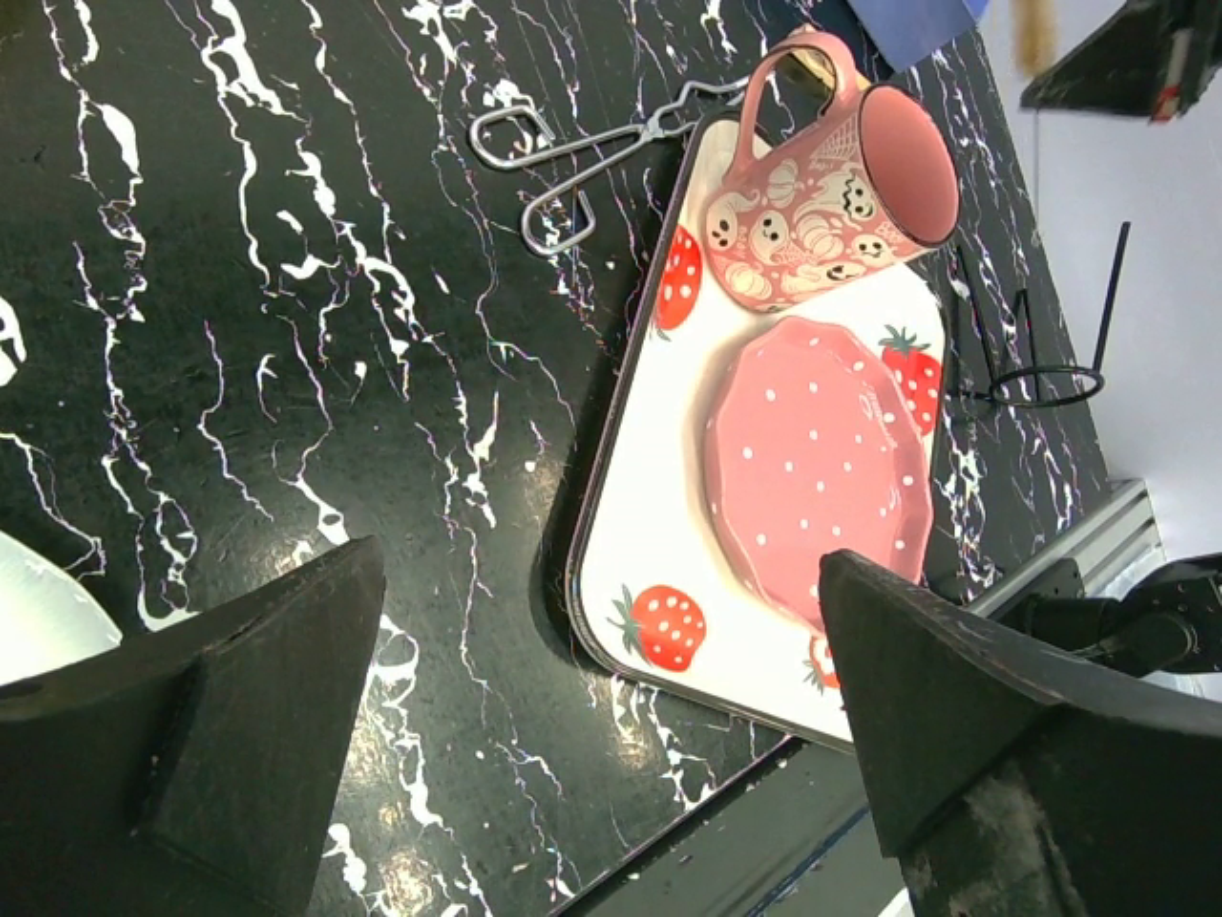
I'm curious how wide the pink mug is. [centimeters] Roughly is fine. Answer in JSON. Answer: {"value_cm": 12}
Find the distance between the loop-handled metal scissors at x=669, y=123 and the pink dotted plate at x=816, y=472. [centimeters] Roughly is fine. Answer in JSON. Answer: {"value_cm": 23}
